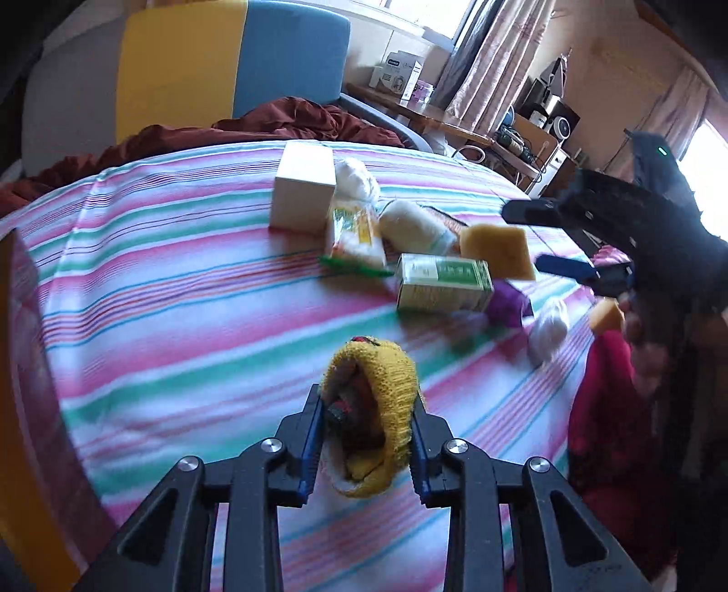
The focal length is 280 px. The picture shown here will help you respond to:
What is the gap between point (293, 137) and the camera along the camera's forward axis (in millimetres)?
393

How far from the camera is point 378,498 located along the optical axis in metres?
0.126

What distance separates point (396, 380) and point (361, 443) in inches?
1.11

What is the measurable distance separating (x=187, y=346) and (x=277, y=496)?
120 mm

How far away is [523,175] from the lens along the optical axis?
5.506 ft

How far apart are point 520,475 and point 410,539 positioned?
0.093m

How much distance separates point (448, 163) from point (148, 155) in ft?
1.848

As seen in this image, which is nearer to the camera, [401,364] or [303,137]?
[401,364]

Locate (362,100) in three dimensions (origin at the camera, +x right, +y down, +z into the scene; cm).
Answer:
(0.2, -92.2, 92.2)

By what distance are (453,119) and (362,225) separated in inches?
51.42

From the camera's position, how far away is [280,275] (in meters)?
0.201

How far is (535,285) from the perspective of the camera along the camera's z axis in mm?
314

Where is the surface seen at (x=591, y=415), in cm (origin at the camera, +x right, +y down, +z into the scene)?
(20.5, 8.7, 17.5)

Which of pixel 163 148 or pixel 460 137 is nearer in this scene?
pixel 163 148

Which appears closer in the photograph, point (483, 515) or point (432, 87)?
point (483, 515)

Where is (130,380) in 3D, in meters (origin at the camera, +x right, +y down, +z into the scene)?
(-0.135, 0.036, 0.118)

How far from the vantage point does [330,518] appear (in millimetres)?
113

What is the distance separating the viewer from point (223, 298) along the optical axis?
6.80 inches

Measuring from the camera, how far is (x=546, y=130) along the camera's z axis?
4.951 feet

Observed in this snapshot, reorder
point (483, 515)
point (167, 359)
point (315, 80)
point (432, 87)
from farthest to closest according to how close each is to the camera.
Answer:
point (432, 87)
point (315, 80)
point (167, 359)
point (483, 515)

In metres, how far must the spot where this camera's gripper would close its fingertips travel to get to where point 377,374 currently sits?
0.046

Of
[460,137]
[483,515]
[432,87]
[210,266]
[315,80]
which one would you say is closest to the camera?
[483,515]

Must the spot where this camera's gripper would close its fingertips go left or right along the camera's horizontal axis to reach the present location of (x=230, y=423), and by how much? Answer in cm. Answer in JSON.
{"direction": "left", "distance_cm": 6.9}

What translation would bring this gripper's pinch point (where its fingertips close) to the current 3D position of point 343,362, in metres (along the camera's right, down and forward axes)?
(-0.006, -0.020, -0.036)

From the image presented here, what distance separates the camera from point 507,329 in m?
0.241

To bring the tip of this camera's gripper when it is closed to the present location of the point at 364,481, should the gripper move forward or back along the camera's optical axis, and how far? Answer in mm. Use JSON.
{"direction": "back", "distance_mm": 42}

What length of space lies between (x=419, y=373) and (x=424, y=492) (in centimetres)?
12.4
